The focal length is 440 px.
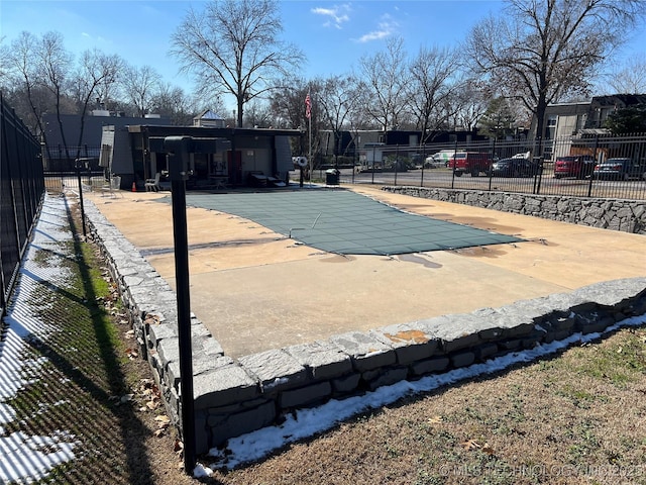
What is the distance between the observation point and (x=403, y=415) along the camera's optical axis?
317 cm

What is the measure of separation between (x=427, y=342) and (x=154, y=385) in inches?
89.6

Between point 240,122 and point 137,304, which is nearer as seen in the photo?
point 137,304

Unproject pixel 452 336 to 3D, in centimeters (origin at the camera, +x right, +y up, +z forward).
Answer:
(112, -82, 383)

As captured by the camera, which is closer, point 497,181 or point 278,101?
point 497,181

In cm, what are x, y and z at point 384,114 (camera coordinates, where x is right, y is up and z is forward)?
(742, 1551, 5372)

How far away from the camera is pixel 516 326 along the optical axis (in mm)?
4168

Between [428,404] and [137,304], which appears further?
[137,304]

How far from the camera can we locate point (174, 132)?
1825 cm

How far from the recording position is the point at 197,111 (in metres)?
63.3

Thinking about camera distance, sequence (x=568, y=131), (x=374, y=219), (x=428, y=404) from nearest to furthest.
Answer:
(x=428, y=404) → (x=374, y=219) → (x=568, y=131)

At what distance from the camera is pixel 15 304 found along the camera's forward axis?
16.8 ft

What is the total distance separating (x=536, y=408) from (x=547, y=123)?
144ft

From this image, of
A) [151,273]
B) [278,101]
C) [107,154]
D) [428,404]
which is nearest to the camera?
[428,404]

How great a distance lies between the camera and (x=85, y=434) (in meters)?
2.94

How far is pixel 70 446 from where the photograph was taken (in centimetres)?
281

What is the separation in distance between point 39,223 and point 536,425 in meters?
11.8

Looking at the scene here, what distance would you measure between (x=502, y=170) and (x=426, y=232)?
8.20 metres

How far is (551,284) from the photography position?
6031 mm

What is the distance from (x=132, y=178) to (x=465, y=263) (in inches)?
709

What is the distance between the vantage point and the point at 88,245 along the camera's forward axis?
29.8ft

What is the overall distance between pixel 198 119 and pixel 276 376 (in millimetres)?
25368

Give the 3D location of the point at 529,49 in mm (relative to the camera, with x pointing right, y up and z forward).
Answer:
(15041, 14085, 32219)
